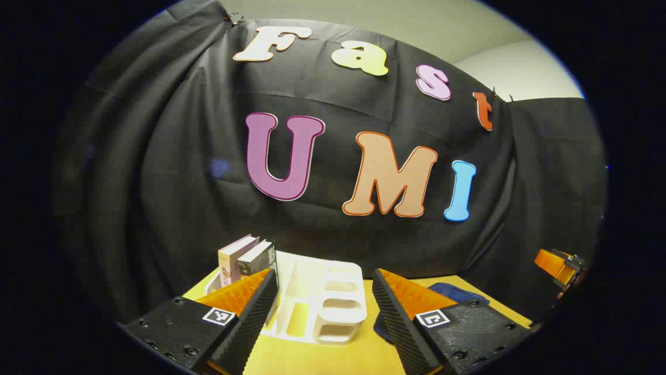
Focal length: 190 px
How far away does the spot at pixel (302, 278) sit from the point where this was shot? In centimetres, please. approx. 46.2 cm
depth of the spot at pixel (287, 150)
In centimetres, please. approx. 54.7 cm
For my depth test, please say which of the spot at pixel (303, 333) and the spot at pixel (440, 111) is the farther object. the spot at pixel (440, 111)
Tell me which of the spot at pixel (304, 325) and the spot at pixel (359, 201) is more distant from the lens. the spot at pixel (359, 201)
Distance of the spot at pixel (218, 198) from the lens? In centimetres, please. approx. 53.8 cm
